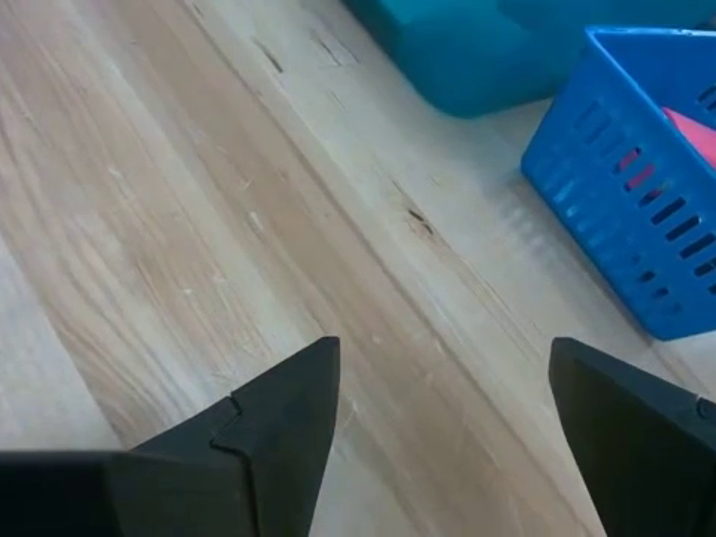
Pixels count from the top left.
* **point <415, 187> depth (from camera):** 16.8cm
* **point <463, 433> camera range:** 12.5cm
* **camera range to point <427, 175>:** 17.4cm
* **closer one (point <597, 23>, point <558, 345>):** point <558, 345>
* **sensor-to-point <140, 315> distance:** 11.0cm
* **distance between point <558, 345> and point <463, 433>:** 3.9cm
